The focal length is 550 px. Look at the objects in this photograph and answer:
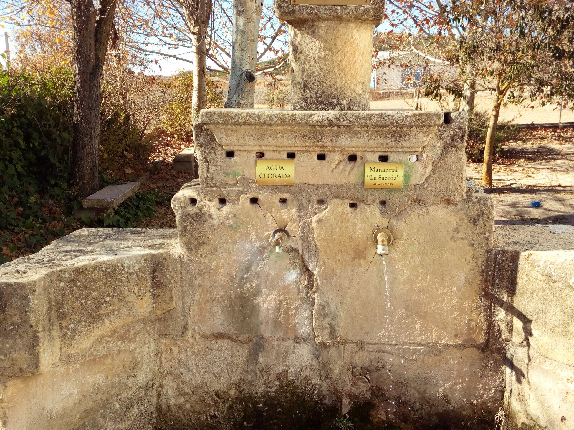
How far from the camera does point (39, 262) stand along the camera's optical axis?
8.60 ft

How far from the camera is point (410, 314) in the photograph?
2785 millimetres

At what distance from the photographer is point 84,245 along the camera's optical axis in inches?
118

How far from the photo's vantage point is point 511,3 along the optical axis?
9124 mm

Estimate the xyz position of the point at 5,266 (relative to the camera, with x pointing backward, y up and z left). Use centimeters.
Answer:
(-261, -24, 129)

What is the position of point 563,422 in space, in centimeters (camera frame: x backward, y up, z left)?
(-245, -95, -127)

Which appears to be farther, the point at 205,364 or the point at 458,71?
the point at 458,71

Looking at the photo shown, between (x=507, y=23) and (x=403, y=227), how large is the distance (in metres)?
8.00

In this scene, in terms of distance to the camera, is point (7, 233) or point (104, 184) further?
point (104, 184)

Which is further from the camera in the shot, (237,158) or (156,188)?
(156,188)

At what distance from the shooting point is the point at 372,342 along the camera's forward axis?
2842mm

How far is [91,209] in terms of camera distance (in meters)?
7.68

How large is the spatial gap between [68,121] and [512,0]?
7370 mm

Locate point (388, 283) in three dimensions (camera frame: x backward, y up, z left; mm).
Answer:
(-2767, -347, -514)

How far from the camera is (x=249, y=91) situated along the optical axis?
7531mm

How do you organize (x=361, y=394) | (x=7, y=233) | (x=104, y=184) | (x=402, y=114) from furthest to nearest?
(x=104, y=184), (x=7, y=233), (x=361, y=394), (x=402, y=114)

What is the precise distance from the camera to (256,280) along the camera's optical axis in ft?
9.29

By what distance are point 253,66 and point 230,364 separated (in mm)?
5288

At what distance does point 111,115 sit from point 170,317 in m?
7.63

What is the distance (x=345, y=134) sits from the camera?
2575 mm

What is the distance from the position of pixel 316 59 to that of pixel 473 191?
1.05 metres

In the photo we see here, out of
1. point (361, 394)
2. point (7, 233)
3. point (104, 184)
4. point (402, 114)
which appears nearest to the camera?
point (402, 114)

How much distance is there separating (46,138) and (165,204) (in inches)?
80.2
